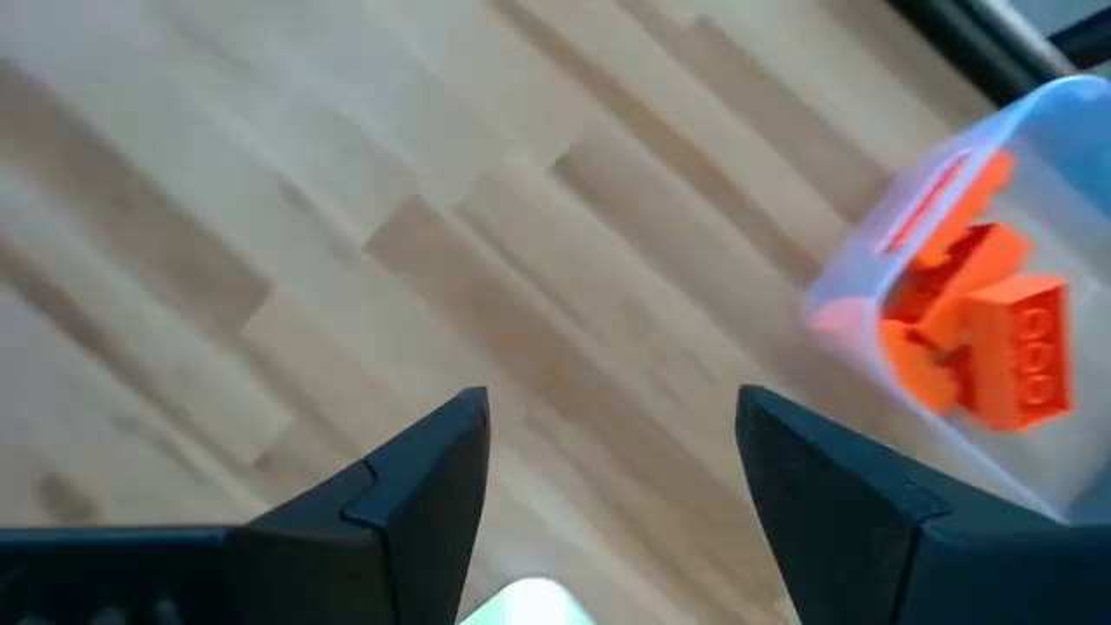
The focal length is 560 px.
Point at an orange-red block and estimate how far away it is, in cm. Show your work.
Position in the image: (1012, 309)
Edge pixels: (1015, 277), (1021, 429)
Span in pixels = sqrt((1021 - 1015)^2 + (429 - 277)^2) = 152 px
Physical span: about 6.9 cm
Depth = focal length * physical span / span in pixels = 560 * 6.9 / 152 = 25.4 cm
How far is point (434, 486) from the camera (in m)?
0.074
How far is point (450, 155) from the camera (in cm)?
28.4
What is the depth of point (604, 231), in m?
0.289
